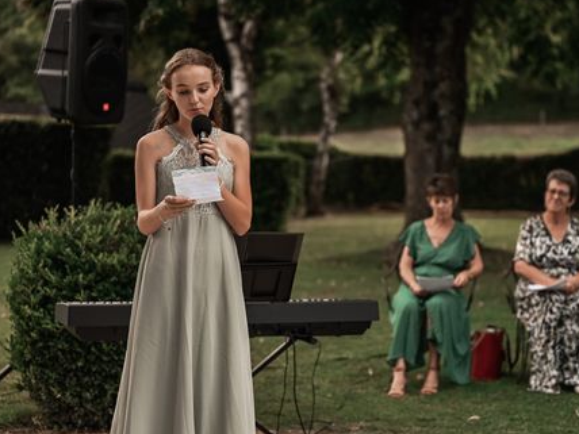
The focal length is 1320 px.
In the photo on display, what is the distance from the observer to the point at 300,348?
1174cm

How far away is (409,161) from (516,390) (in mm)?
10090

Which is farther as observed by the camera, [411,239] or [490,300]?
[490,300]

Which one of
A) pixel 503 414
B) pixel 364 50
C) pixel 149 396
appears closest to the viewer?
pixel 149 396

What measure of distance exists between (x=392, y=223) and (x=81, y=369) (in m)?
24.1

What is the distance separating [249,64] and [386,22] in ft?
26.1

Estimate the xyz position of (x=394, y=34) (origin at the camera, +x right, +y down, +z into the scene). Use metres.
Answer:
(1.76, -3.06, 22.09)

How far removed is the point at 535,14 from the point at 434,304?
1488cm

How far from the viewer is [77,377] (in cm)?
778

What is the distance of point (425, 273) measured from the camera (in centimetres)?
944

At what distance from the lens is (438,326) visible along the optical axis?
30.5 ft

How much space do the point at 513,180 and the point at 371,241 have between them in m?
13.5

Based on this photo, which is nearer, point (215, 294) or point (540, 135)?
point (215, 294)

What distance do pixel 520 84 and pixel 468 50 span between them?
39055 millimetres

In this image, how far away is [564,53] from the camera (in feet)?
78.5

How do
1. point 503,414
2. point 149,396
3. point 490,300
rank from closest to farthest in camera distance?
point 149,396 < point 503,414 < point 490,300

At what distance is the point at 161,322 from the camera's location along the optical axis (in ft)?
16.9

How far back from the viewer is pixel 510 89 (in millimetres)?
68202

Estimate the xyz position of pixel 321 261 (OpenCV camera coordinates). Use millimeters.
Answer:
(493, 692, 20415)

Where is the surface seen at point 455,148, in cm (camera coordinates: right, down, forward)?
(242, -101, 1921)

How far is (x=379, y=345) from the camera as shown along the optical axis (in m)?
11.8

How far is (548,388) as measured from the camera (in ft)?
30.2
